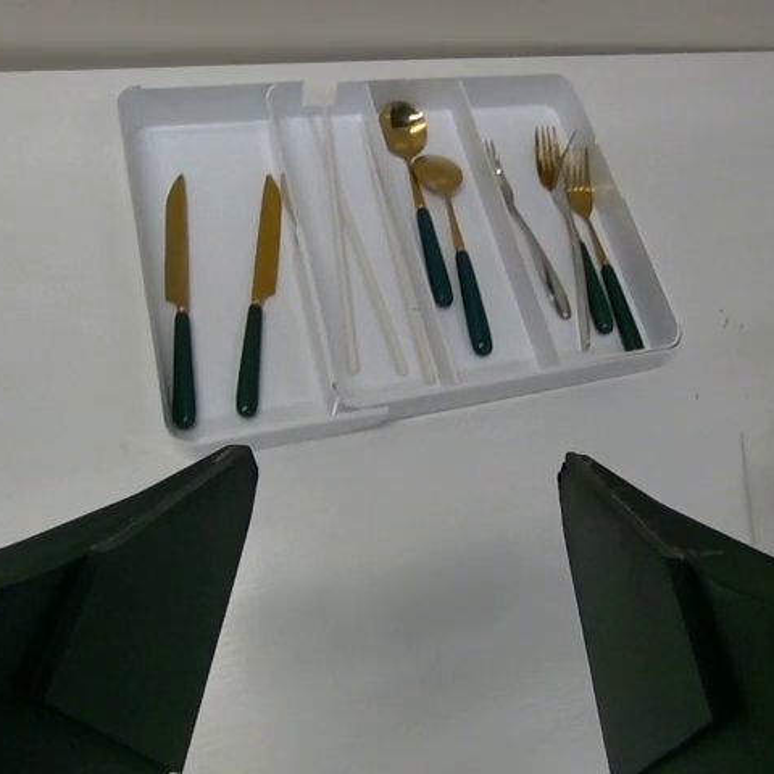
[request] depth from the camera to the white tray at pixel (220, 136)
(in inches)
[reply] Approximately 19.1 in.
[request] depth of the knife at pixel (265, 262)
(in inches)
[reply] Approximately 17.9 in.
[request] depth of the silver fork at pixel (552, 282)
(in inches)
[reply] Approximately 19.7 in.
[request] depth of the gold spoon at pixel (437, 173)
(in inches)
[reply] Approximately 19.9 in.
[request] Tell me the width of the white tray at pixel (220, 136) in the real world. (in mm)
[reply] Approximately 371 mm.
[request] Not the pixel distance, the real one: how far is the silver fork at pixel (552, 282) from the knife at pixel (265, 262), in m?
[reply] 0.219 m or so.
